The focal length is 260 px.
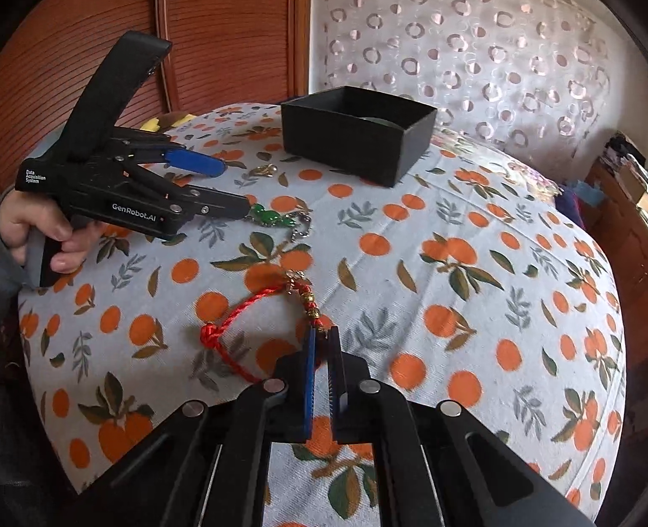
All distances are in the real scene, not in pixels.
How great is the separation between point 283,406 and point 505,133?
7.158 feet

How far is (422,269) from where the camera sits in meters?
0.16

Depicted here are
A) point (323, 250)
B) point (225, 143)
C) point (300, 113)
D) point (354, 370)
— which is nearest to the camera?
point (354, 370)

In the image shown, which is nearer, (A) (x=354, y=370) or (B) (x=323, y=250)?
(A) (x=354, y=370)

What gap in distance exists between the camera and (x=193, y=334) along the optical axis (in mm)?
127

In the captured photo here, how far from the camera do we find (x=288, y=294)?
0.482 ft

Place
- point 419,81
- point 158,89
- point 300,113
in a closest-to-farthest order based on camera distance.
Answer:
point 300,113 → point 158,89 → point 419,81

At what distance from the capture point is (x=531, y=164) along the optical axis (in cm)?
141.8

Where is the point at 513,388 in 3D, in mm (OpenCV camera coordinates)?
(110, 71, 107)

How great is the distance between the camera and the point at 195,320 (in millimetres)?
133

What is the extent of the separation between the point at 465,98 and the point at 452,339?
206.2cm

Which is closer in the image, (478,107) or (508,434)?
(508,434)

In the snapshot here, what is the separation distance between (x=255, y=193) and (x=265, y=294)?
104 mm

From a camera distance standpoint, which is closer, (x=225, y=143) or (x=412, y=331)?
(x=412, y=331)

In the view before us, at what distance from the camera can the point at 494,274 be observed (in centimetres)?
16.0

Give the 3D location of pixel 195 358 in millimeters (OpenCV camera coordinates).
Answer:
(-68, 50, 119)

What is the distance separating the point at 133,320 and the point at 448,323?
0.19m

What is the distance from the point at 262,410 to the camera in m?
0.07

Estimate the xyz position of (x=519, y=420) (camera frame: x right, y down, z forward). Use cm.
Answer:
(11.0, 8.7, 9.4)

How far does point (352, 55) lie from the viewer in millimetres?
1613

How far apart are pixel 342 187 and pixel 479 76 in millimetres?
1970

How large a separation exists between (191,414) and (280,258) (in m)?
0.12

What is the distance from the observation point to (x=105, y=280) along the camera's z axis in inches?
5.81
